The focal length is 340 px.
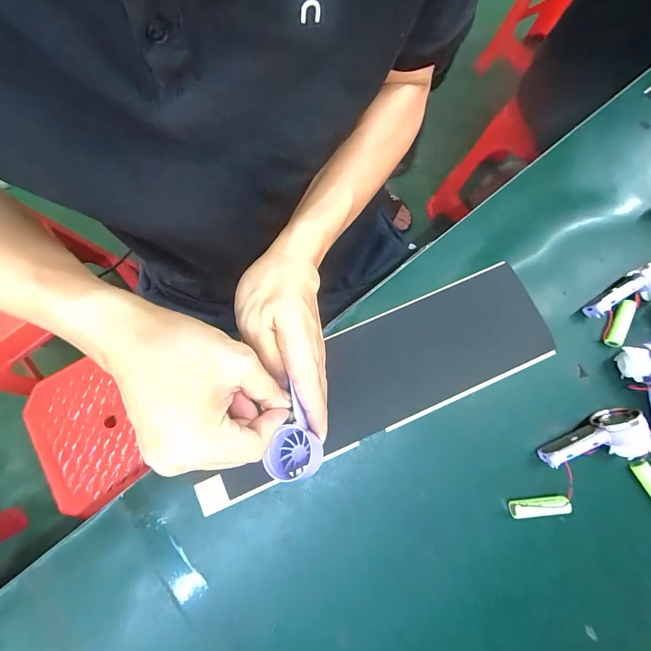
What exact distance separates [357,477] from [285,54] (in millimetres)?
338

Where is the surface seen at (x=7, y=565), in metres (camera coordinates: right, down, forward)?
(-0.873, 0.660, 0.933)

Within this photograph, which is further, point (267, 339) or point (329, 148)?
point (329, 148)

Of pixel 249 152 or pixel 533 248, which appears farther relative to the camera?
pixel 533 248

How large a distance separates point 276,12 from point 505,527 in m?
0.43

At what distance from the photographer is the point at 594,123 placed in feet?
1.41

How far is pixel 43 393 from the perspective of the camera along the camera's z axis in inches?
24.84

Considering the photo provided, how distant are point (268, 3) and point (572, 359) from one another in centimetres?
39.5

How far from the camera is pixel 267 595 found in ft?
0.98

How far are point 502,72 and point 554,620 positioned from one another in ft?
6.85

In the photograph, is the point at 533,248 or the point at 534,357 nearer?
the point at 534,357

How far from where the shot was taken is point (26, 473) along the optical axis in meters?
1.08

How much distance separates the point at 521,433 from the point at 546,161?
1.079 ft

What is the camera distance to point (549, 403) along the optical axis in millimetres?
346

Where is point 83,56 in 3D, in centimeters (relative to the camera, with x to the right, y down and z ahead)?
(-12.6, -14.0, 17.7)

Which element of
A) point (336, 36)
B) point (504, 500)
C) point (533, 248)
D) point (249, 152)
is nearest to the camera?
point (336, 36)

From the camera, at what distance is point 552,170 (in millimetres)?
418

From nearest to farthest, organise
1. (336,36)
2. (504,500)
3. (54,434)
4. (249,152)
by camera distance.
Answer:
1. (336,36)
2. (249,152)
3. (504,500)
4. (54,434)

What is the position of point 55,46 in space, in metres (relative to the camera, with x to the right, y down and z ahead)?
(-0.135, -0.140, 0.170)

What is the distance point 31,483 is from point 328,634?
1.24m

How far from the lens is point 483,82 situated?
66.56 inches

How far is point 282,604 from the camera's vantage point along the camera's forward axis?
0.971 ft

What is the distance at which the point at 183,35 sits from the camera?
186mm
